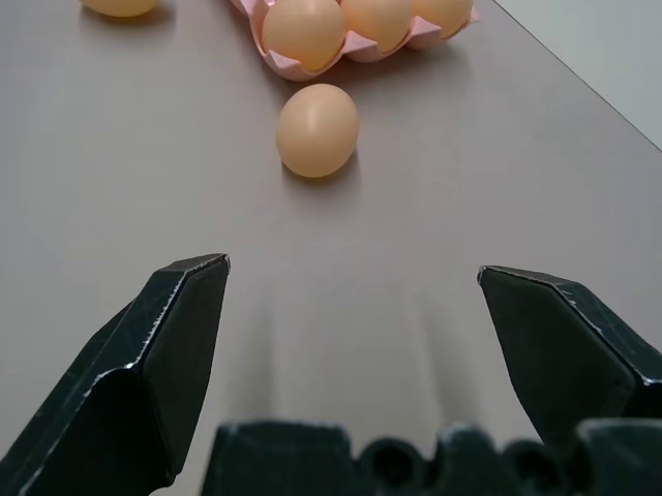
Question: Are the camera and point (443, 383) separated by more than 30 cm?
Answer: No.

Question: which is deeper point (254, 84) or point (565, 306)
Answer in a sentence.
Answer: Point (254, 84) is further.

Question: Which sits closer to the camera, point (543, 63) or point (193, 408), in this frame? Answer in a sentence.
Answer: That would be point (193, 408).

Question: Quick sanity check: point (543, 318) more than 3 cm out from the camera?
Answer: Yes.

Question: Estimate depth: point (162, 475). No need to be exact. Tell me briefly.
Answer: Somewhere near 7 cm.

